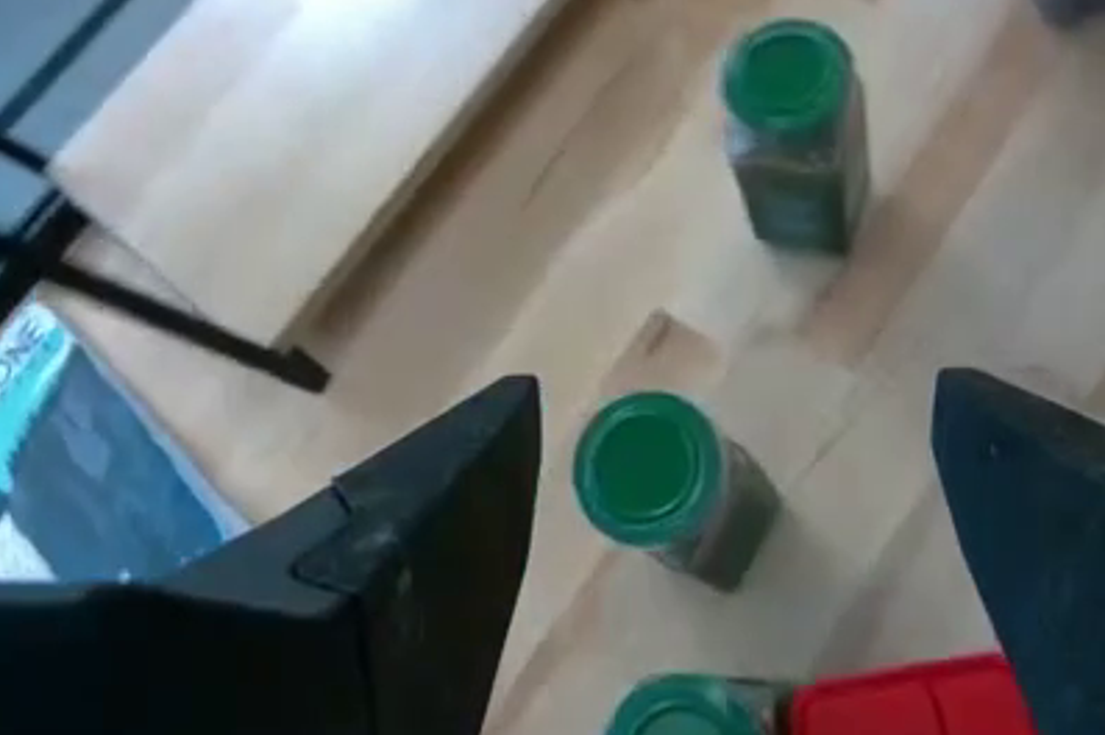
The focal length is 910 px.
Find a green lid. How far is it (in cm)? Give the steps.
Pixel: (647, 449)
Opposite edges: (648, 393), (648, 547)
Size in pixels = 547 − 393 = 154 px
True size ≈ 4.3 cm
Distance = focal length × true size ÷ size in pixels = 910 × 4.3 ÷ 154 = 25.4 cm
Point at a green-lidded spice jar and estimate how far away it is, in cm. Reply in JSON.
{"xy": [683, 711], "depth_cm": 22.9}
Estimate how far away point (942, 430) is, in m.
0.104
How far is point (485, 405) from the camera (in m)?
0.096
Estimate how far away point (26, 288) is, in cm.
49.2
